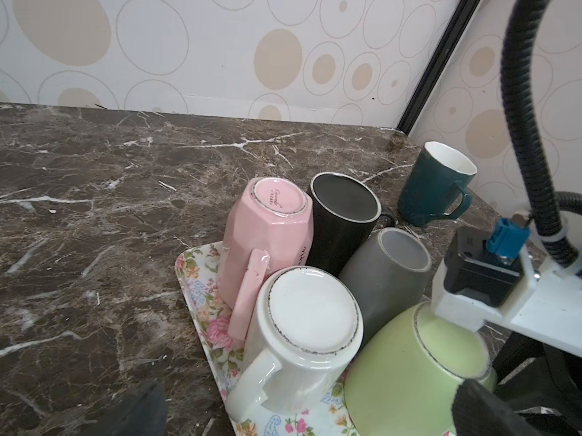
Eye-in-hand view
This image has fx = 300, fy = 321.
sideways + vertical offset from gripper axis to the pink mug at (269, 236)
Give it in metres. Left 0.028 m and down 0.020 m
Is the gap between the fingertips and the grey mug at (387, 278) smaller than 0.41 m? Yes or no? Yes
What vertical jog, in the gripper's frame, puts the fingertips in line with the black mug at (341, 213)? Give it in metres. Down 0.025 m
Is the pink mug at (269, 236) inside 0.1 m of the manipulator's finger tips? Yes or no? No
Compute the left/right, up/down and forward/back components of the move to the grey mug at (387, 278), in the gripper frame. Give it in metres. Right 0.070 m, down 0.059 m and forward 0.146 m
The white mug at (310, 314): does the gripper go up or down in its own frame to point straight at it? Down
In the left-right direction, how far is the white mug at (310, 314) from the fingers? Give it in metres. Right 0.004 m
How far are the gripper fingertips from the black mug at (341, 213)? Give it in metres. 0.204 m
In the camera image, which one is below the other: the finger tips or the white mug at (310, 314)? The finger tips
